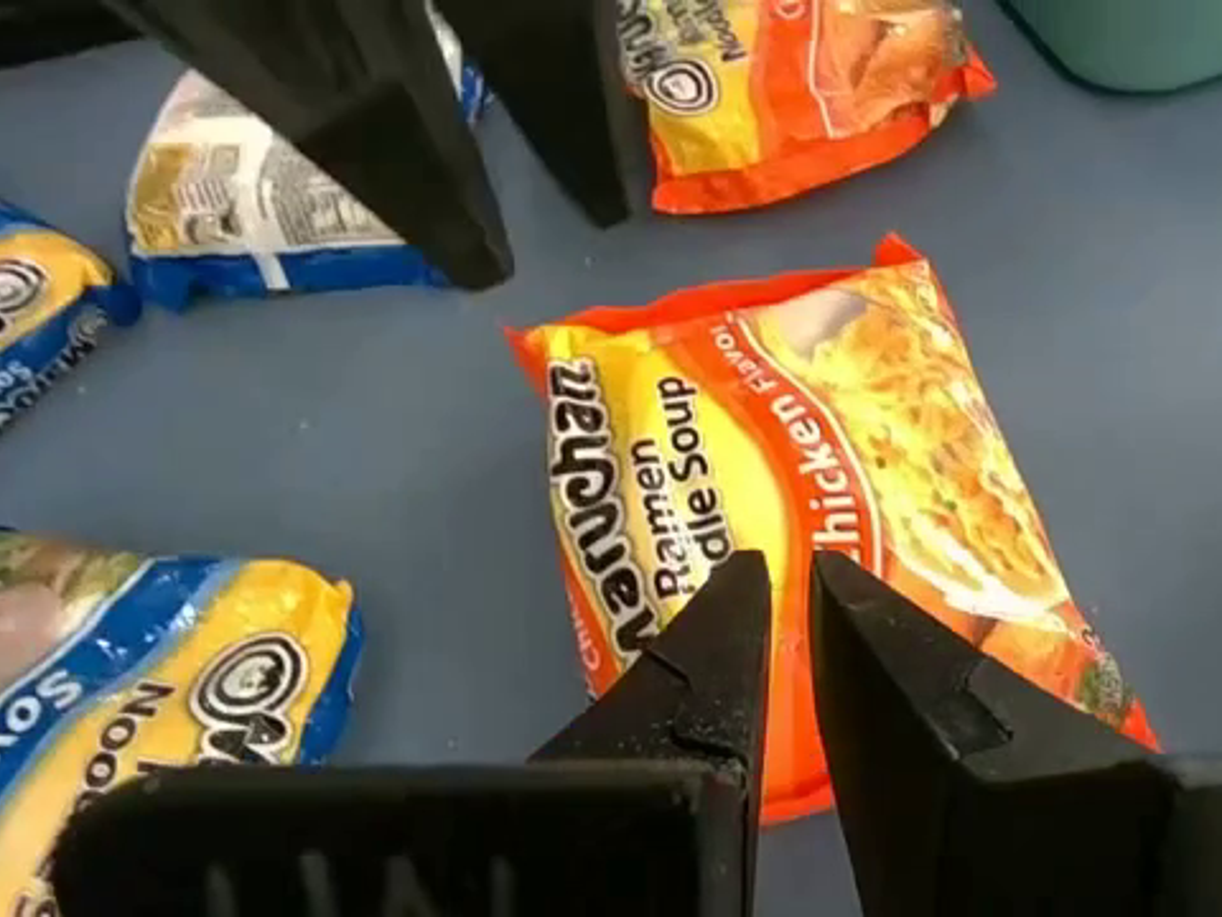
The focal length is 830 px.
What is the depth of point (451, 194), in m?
0.138
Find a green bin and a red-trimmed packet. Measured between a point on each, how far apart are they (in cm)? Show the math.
Green bin: pixel (1139, 47), depth ≈ 25.9 cm
Red-trimmed packet: pixel (793, 87), depth ≈ 25.4 cm
Gap in the image plane ≈ 11.1 cm
Depth gap = 25.9 − 25.4 = 0.5 cm
Straight-line distance = √(gap in the image plane² + depth gap²) = √(11.1² + 0.5²) = 11.1 cm
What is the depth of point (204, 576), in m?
0.189
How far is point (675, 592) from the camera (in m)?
0.163
